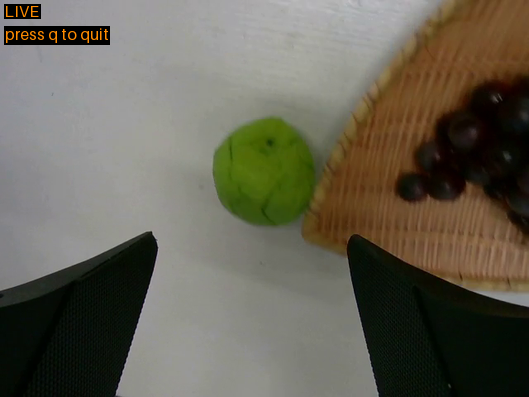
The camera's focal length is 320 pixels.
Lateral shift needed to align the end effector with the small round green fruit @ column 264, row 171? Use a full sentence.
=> Centering the tool tip on the small round green fruit @ column 264, row 171 calls for a sideways translation of 0.6 cm right.
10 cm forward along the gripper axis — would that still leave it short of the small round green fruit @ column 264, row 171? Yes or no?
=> No
